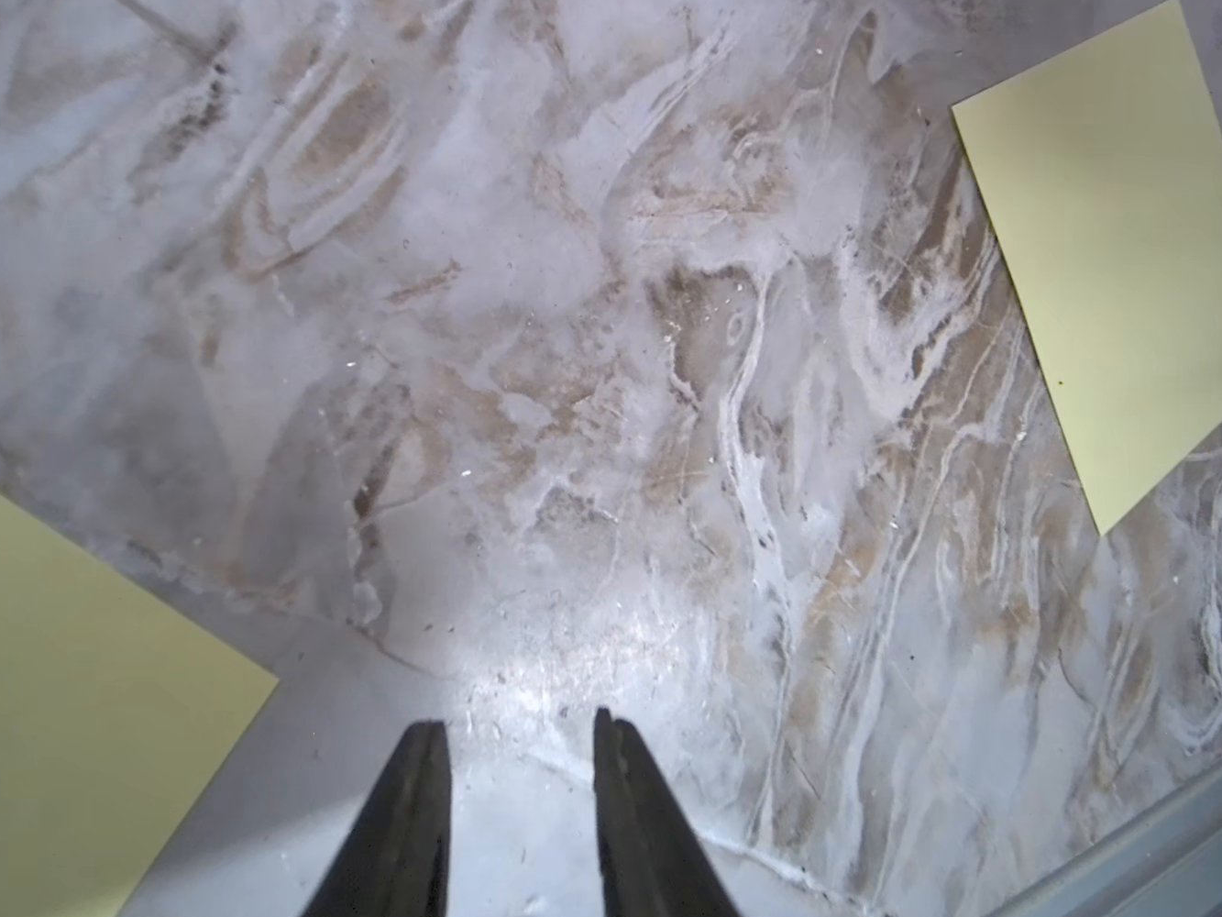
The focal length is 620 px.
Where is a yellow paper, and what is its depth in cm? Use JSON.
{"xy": [1107, 183], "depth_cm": 22.2}
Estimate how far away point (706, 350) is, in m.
0.164
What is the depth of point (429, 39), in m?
0.144
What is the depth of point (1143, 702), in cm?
21.4
